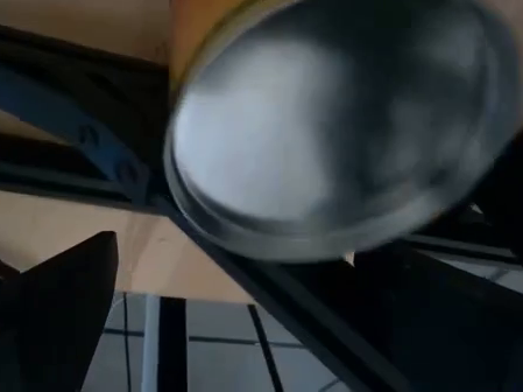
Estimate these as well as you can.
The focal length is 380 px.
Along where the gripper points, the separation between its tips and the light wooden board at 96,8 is 0.079 meters.
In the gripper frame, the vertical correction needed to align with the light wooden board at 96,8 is 0.071 meters up.
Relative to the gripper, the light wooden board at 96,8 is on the left.
